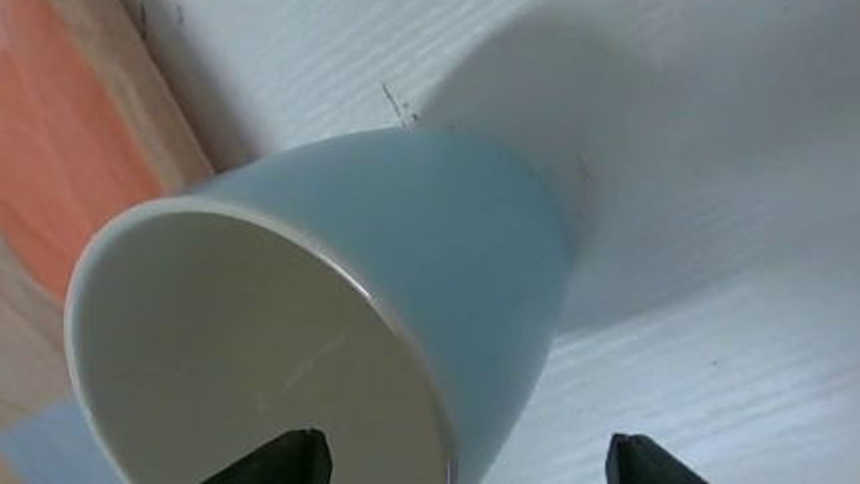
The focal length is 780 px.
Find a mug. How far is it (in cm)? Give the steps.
Pixel: (438, 255)
Endpoints: (134, 208), (506, 435)
Size in pixels = √((506 − 134)² + (435 − 208)²) = 436 px
Physical size ≈ 7.6 cm
Depth = focal length × physical size ÷ size in pixels = 780 × 7.6 ÷ 436 = 13.6 cm
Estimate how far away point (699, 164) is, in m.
0.188
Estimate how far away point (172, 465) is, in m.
0.164
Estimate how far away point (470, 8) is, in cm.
19.2
